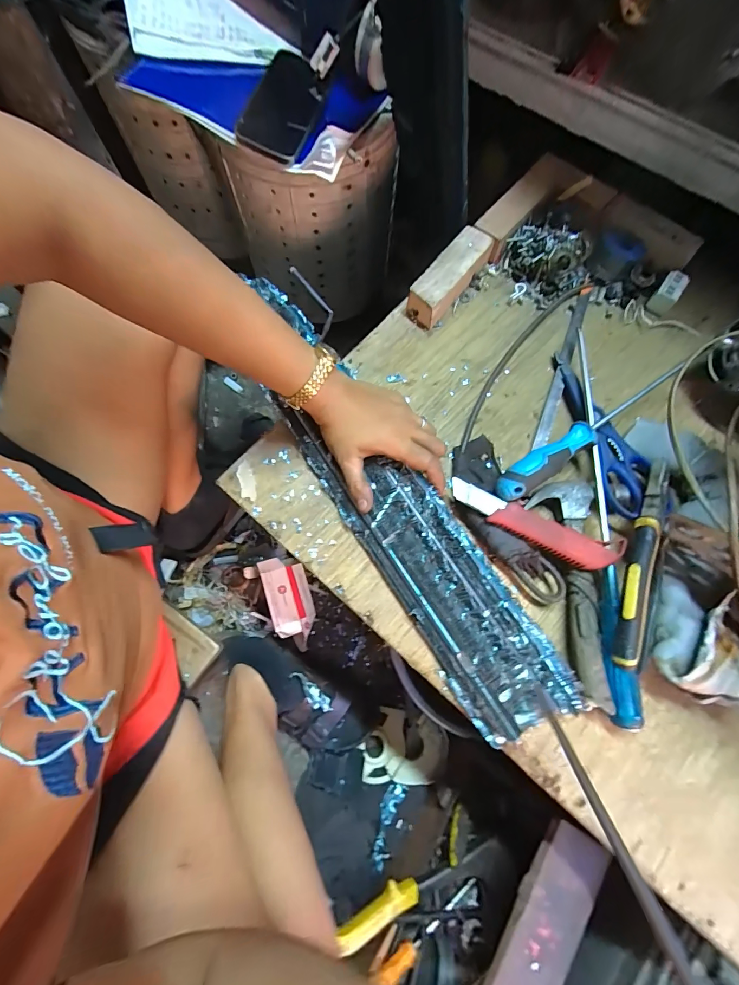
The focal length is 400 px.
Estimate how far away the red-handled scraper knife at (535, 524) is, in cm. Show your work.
Opposite edges: (450, 482), (616, 562)
True size across the view ≈ 17.3 cm
Size in the image = √((616 - 450)² + (562 - 482)²) = 184 px
Distance from the camera = focal length × true size / size in the image = 400 × 17.3 / 184 = 37.6 cm
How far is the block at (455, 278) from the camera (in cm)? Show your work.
Opposite edges: (486, 233), (410, 321)
True size across the view ≈ 13.9 cm
Size in the image = √((486 - 410)² + (321 - 233)²) = 116 px
Distance from the camera = focal length × true size / size in the image = 400 × 13.9 / 116 = 47.9 cm
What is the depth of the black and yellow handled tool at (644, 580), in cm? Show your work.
Opposite edges: (659, 462), (623, 669)
True size across the view ≈ 18.7 cm
Size in the image = √((659 - 623)² + (669 - 462)²) = 210 px
Distance from the camera = focal length × true size / size in the image = 400 × 18.7 / 210 = 35.6 cm
